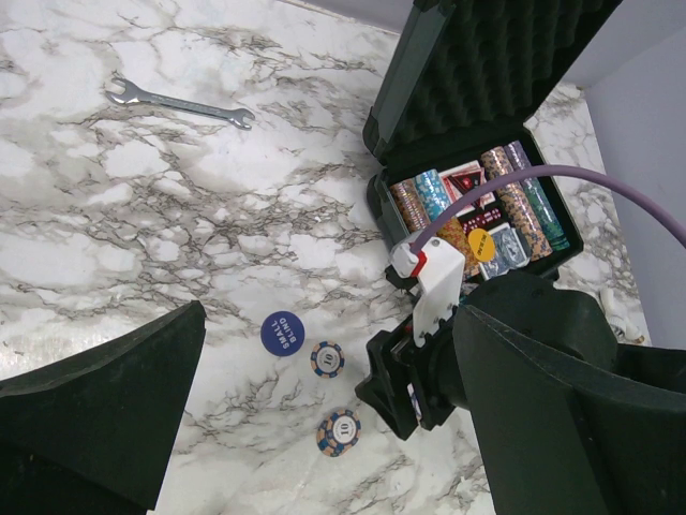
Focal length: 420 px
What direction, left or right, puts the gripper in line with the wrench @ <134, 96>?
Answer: left
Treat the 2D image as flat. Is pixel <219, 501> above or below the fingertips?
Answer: below
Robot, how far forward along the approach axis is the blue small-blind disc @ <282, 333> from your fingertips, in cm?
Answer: 14.6 cm
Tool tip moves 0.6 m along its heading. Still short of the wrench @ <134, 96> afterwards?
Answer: no
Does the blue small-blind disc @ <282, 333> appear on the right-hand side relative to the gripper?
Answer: no
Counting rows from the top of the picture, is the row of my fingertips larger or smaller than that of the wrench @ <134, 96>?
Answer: larger
